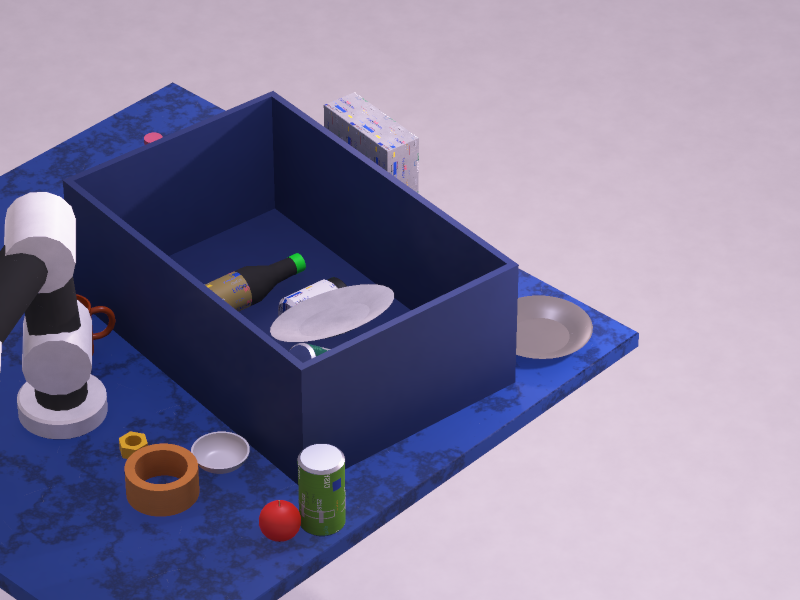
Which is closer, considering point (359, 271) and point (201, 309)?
point (201, 309)

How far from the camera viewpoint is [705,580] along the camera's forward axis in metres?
5.42

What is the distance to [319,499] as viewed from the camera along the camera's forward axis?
164.98 inches

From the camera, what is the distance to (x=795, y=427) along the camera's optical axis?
5773 millimetres

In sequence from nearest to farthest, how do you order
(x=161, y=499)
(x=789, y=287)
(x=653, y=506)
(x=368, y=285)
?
(x=161, y=499), (x=368, y=285), (x=653, y=506), (x=789, y=287)

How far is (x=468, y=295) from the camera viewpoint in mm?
4345

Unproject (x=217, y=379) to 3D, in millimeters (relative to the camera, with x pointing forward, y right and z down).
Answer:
(4402, -268, 117)

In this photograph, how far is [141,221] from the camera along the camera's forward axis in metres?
4.69

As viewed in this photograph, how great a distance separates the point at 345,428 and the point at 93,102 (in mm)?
2532

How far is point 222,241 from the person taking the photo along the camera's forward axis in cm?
480.3

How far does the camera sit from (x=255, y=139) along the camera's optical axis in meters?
4.77

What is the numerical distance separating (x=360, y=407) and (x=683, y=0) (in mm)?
2952

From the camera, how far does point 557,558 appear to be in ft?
17.95

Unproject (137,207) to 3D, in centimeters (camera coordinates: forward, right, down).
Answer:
(467.3, -41.0, -14.4)

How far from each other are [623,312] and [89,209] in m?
1.80

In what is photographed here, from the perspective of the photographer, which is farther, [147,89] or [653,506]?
[147,89]

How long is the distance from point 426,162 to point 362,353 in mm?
2278
